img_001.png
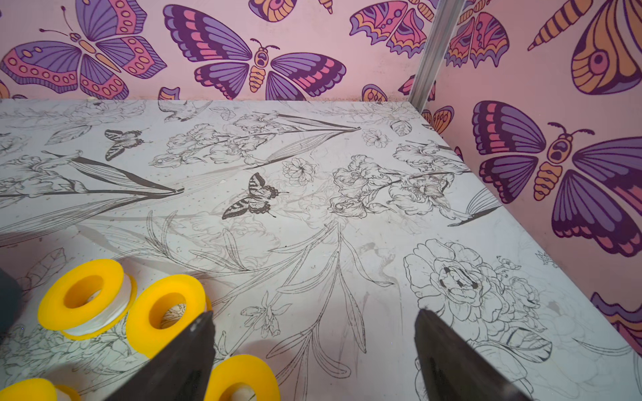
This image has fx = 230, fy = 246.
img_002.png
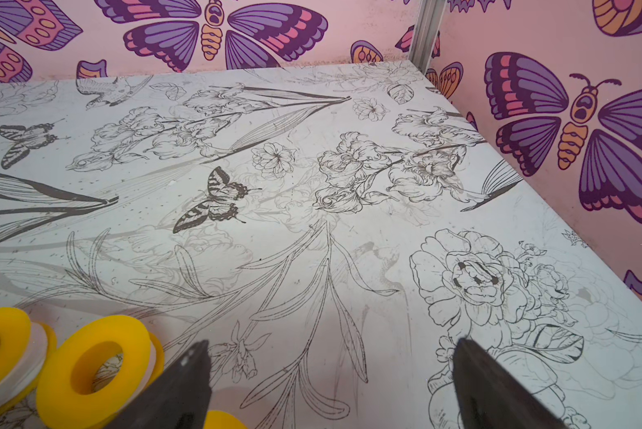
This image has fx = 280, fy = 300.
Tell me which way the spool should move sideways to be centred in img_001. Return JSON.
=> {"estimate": "right"}
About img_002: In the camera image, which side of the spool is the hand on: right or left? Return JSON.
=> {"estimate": "right"}
